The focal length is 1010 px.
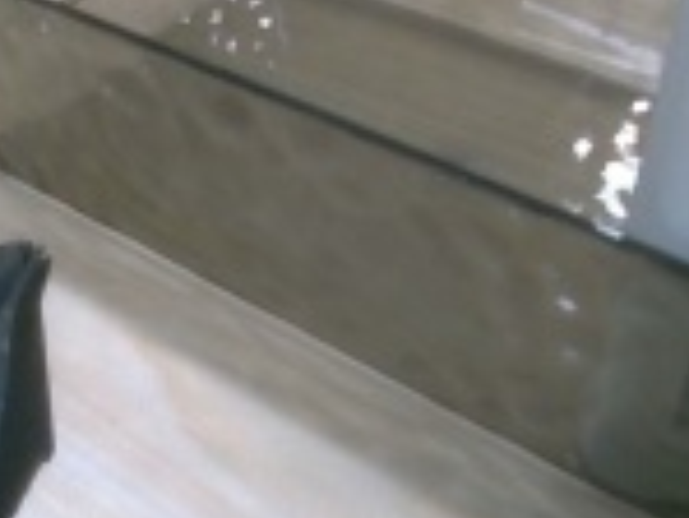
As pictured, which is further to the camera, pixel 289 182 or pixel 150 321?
pixel 150 321

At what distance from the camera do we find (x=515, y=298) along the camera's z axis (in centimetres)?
20.1

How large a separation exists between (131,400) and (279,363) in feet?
0.12

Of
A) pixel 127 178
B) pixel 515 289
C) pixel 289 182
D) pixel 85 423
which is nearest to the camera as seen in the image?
pixel 515 289

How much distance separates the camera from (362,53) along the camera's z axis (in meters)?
0.35

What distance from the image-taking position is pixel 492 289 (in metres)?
0.20

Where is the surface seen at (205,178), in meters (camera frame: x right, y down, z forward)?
(-0.033, -0.020, 0.241)

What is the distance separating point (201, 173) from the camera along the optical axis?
0.24 m

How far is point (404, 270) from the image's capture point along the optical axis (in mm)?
217

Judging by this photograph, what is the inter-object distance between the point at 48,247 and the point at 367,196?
0.12 metres

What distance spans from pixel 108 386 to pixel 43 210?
0.237 feet

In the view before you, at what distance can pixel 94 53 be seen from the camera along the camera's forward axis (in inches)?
9.22

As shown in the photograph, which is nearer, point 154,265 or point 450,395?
point 450,395

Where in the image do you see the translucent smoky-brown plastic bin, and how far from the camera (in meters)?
[284, 164], 0.218 meters

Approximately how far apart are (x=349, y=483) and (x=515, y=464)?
3.9 cm

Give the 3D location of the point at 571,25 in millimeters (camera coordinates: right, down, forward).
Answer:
(76, -79, 337)

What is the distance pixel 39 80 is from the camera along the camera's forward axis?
259 mm

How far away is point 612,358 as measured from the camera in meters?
0.19
